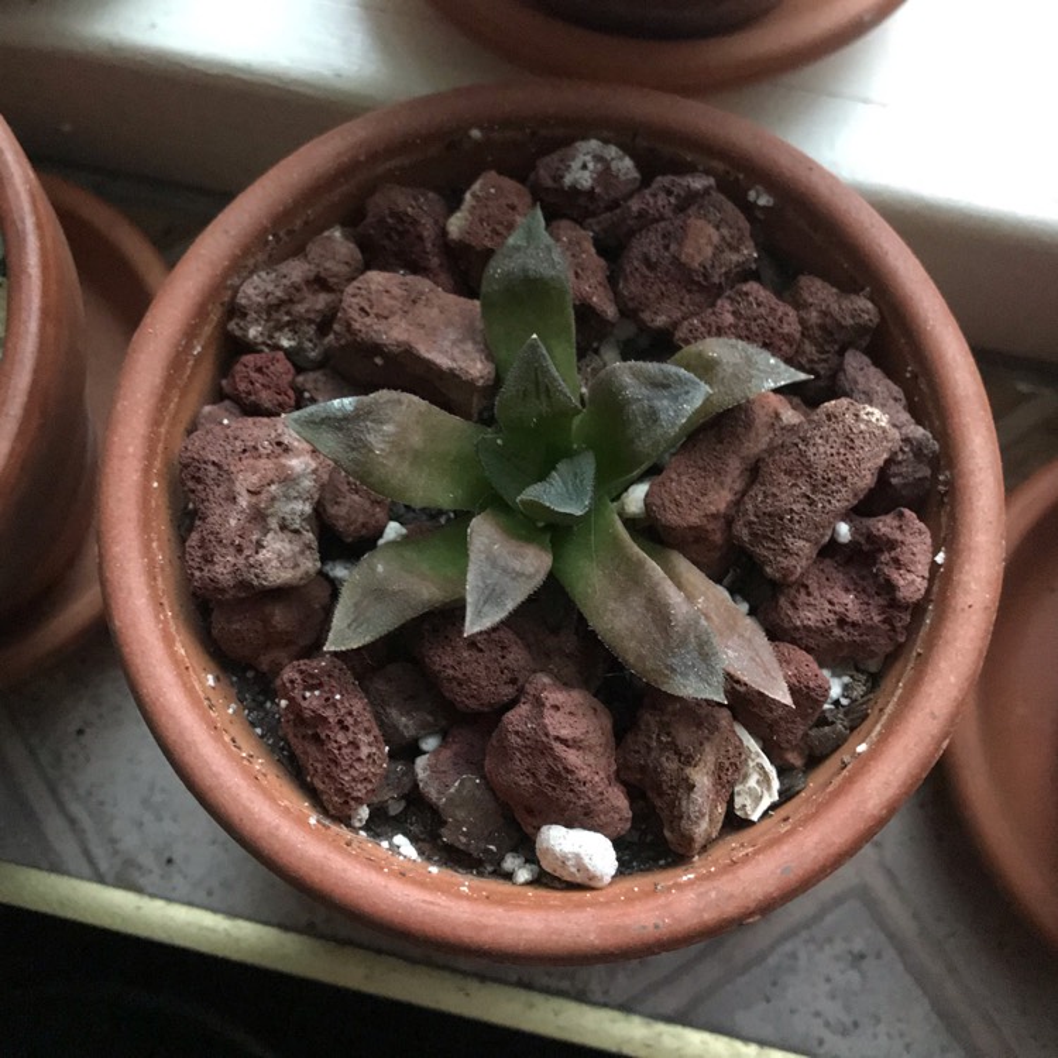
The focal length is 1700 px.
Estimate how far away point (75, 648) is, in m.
0.269
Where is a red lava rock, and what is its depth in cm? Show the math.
Location: (714, 480)
Opposite edges: (676, 548), (765, 394)
Apparent size = sqrt((765 - 676)^2 + (548 - 394)^2) = 178 px
Actual size: about 2.3 cm
Depth = focal length * actual size / apparent size = 1700 * 2.3 / 178 = 22.0 cm
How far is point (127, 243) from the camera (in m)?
0.276
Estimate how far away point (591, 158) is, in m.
0.232
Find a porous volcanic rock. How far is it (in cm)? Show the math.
Location: (811, 484)
Opposite edges: (755, 557), (871, 408)
Apparent size = sqrt((871 - 755)^2 + (557 - 408)^2) = 189 px
Actual size: about 2.4 cm
Depth = focal length * actual size / apparent size = 1700 * 2.4 / 189 = 21.6 cm
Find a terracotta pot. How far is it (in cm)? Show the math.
Location: (193, 660)
Opposite edges: (123, 399), (976, 653)
Apparent size = sqrt((976 - 123)^2 + (653 - 399)^2) = 890 px
Actual size: about 11.5 cm
Depth = focal length * actual size / apparent size = 1700 * 11.5 / 890 = 22.0 cm
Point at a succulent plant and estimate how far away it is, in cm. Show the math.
Location: (549, 488)
Opposite edges: (380, 391), (786, 691)
Apparent size = sqrt((786 - 380)^2 + (691 - 391)^2) = 505 px
Actual size: about 6.2 cm
Depth = focal length * actual size / apparent size = 1700 * 6.2 / 505 = 20.9 cm
